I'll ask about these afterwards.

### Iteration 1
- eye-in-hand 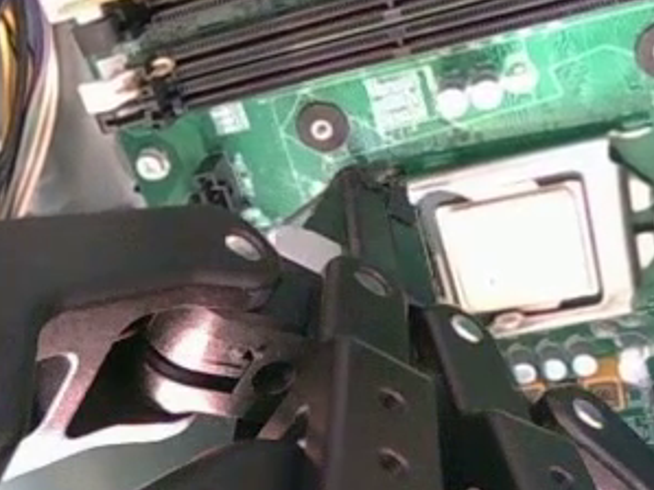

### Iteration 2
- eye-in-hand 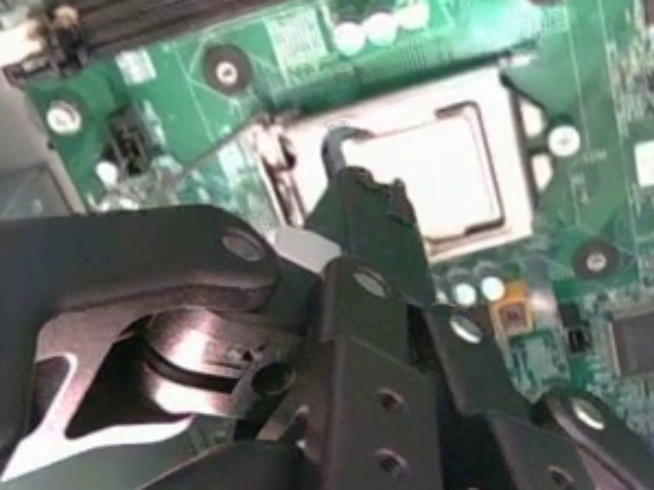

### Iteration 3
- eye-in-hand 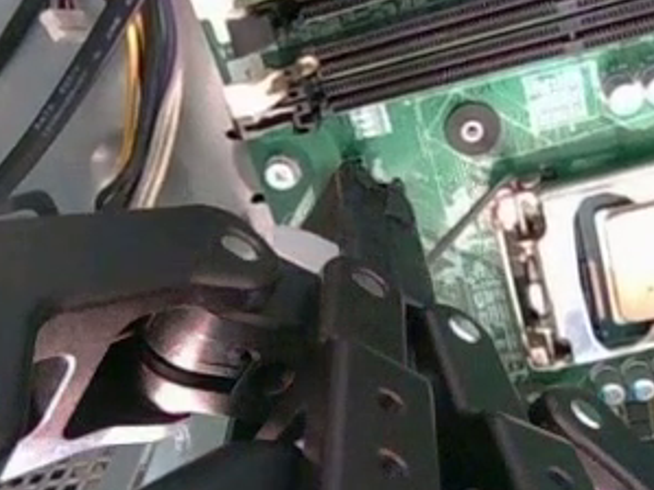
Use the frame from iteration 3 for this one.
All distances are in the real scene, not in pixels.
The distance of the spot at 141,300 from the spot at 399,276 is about 0.051m.
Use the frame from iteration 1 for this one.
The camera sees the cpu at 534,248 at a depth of 0.204m.
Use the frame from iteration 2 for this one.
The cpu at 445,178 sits 0.214m from the camera.
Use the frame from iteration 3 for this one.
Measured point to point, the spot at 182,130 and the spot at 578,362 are 0.111m apart.
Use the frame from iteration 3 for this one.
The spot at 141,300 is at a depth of 0.098m.
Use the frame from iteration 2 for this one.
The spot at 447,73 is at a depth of 0.208m.
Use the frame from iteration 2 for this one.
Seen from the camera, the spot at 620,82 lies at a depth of 0.207m.
